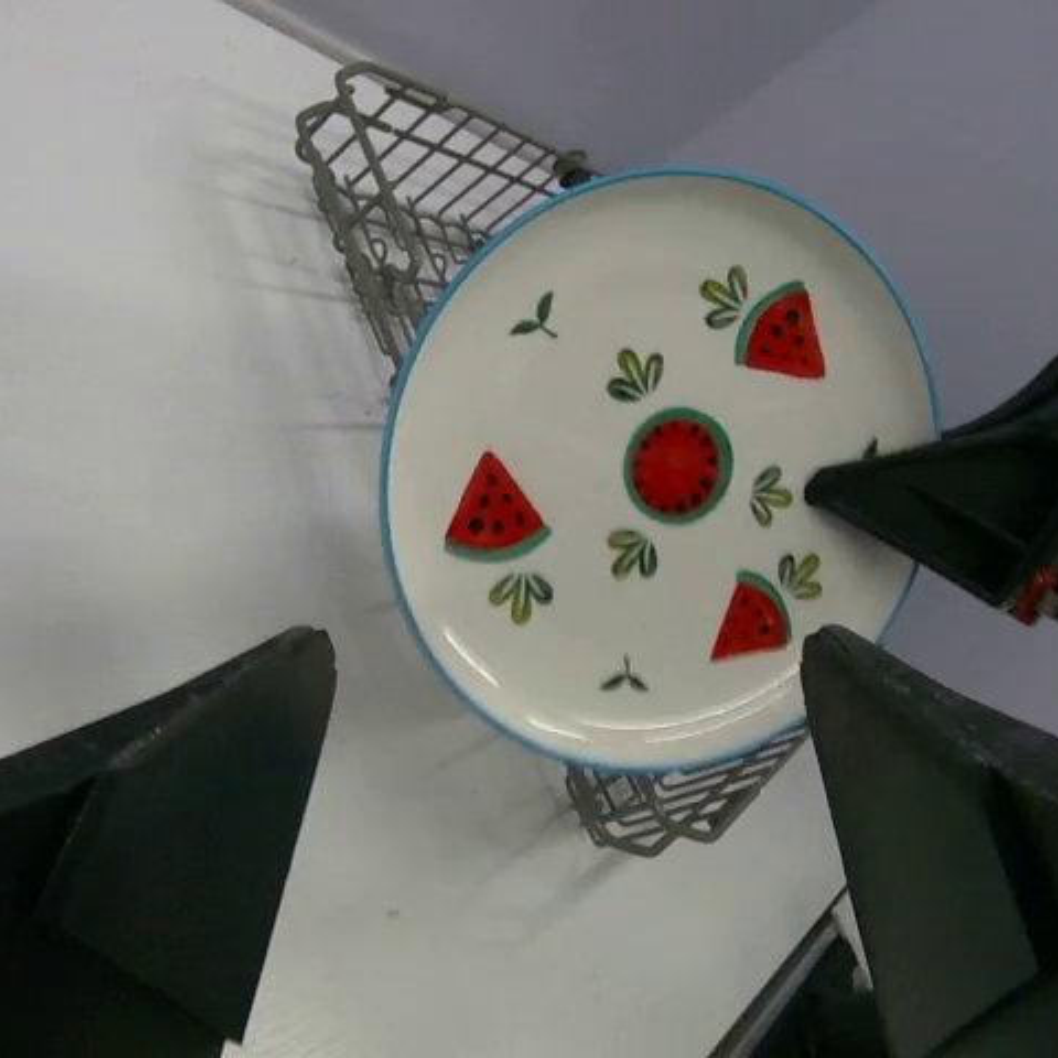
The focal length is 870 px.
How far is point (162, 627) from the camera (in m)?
0.338
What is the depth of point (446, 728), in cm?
43.6
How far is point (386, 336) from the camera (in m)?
0.456
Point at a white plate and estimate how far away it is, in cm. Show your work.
Pixel: (629, 386)
Edge pixels: (608, 767), (701, 172)
Span in pixels = sqrt((701 - 608)^2 + (767 - 172)^2) = 602 px
Actual span: about 21.0 cm
Distance = focal length * actual span / span in pixels = 870 * 21.0 / 602 = 30.3 cm
